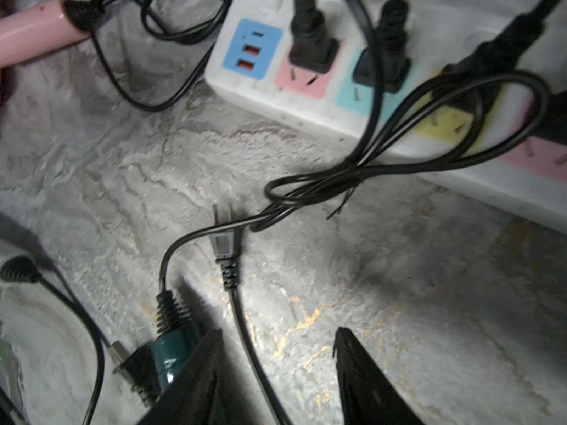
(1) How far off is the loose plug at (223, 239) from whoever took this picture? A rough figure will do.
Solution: I'd estimate 0.17 metres.
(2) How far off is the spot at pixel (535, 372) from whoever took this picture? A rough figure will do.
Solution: I'd estimate 0.13 metres.
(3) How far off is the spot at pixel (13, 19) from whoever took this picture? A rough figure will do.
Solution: I'd estimate 0.23 metres.
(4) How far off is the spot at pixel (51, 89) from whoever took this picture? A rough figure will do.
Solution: I'd estimate 0.25 metres.
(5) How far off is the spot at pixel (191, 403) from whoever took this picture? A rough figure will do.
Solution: I'd estimate 0.06 metres.
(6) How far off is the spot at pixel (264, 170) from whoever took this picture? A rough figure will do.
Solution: I'd estimate 0.18 metres.
